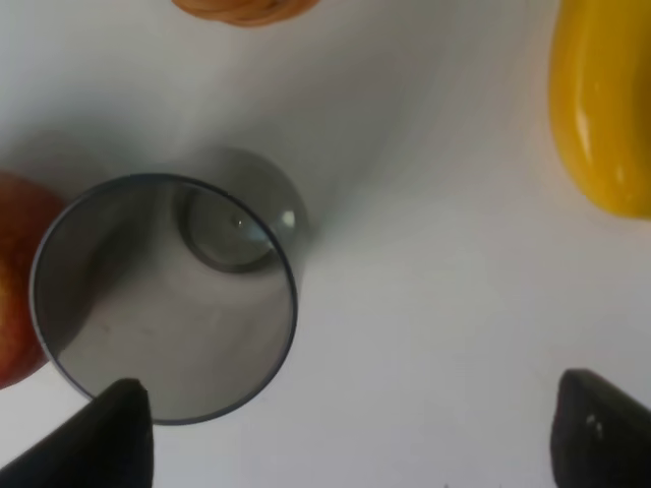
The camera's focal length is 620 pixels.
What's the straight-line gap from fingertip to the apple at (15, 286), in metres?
0.121 metres

